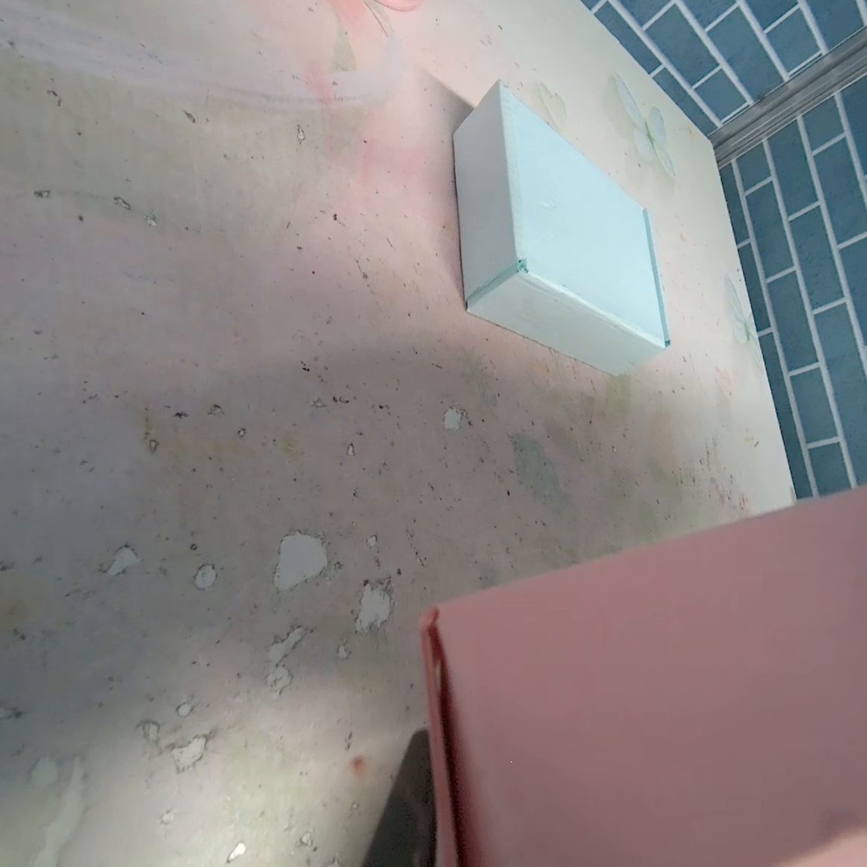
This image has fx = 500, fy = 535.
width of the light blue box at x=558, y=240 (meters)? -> Somewhere near 0.168 m.
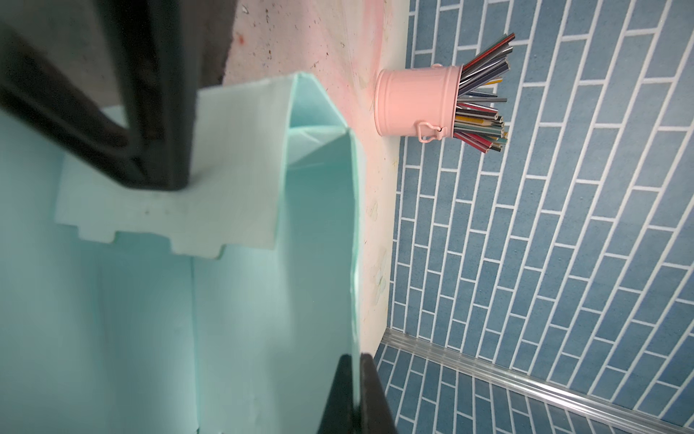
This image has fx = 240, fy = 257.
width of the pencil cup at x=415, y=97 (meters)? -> Somewhere near 0.116 m.
